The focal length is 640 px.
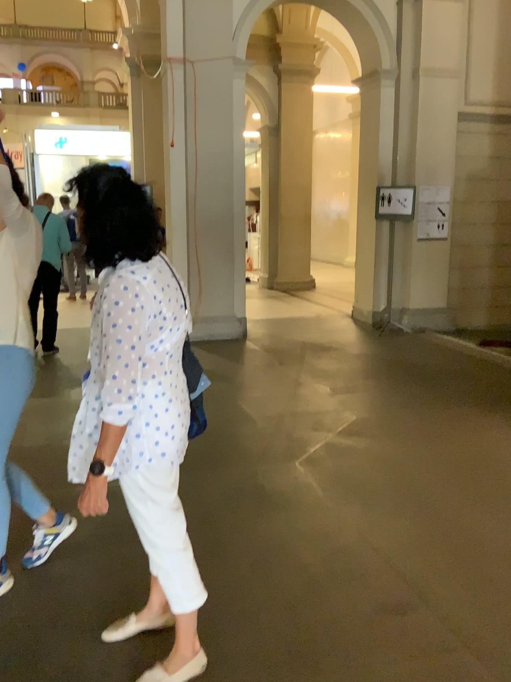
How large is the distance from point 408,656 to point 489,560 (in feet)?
2.58

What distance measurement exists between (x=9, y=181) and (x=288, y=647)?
74.2 inches

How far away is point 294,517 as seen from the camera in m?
3.19

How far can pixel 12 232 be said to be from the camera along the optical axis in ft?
7.46

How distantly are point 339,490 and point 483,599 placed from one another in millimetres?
1073

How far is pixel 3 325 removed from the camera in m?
2.35

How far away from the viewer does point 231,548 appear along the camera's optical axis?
2.91 m

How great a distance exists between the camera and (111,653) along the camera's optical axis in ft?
7.19

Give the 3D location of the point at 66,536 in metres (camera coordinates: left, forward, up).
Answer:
(0.87, 2.97, -0.90)

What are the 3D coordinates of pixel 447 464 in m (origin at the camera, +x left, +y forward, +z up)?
(-1.14, 3.85, -0.73)

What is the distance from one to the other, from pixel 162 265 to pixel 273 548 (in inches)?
62.0

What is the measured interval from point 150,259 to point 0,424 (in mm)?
1018

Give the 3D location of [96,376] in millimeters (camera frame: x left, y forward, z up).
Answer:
(444, 1782, -99)

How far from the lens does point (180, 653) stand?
2083 mm

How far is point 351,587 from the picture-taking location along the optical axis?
2589 mm

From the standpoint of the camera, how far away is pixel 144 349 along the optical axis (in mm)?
1809

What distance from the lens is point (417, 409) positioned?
484 cm

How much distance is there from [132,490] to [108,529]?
1.31 m
